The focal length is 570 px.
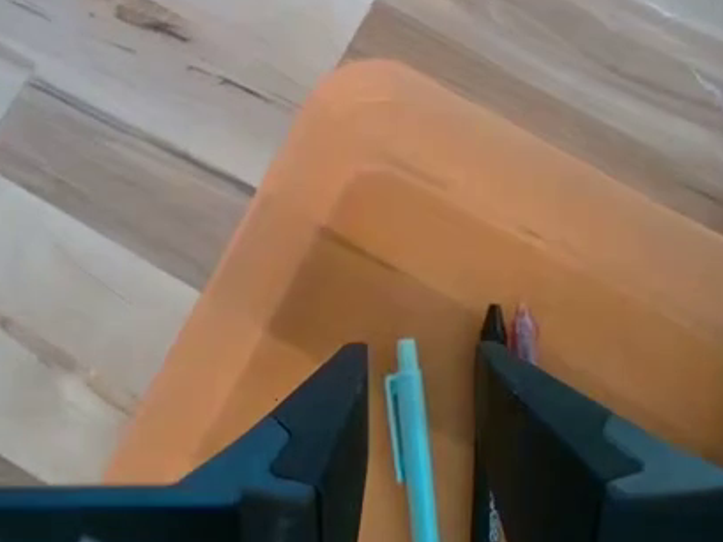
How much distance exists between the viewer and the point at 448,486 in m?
0.208

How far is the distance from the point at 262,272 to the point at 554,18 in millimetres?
150

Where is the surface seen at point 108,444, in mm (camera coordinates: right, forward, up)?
(-92, 211, -63)

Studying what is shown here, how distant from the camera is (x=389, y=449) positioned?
0.687 ft

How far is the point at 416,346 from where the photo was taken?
212 millimetres

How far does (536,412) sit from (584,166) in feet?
0.543

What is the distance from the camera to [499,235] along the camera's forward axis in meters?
0.215

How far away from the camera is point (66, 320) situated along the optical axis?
0.215 m

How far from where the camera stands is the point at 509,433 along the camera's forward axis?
0.277ft

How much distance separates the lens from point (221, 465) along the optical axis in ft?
0.206

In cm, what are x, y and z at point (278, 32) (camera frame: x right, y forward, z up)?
(-3.2, 22.4, 9.3)

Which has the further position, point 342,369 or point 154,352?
point 154,352

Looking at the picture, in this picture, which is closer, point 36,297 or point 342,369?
point 342,369

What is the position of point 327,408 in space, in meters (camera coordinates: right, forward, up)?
(-0.004, 0.077, -0.018)

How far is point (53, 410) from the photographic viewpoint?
21.3 cm

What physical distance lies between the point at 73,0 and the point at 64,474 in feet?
0.594

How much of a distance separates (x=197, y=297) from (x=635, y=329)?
0.164 m

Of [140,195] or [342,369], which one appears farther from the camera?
[140,195]

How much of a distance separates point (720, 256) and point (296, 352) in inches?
6.42

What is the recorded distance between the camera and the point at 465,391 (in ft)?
0.691

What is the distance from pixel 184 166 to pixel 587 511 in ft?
0.637
